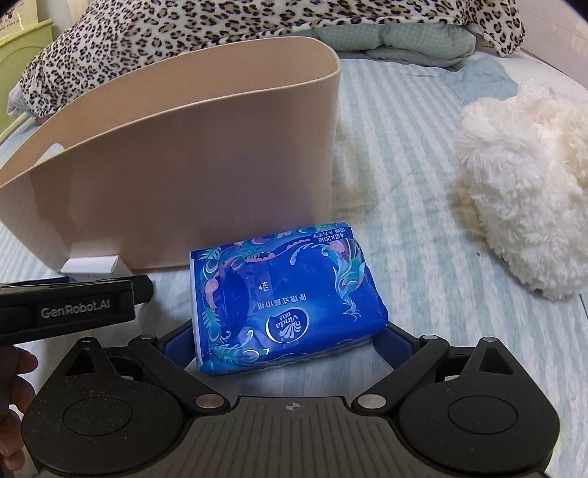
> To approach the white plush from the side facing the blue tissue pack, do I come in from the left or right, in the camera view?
left
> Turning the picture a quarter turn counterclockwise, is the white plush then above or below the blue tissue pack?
above
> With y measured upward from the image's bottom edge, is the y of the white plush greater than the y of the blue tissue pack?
yes
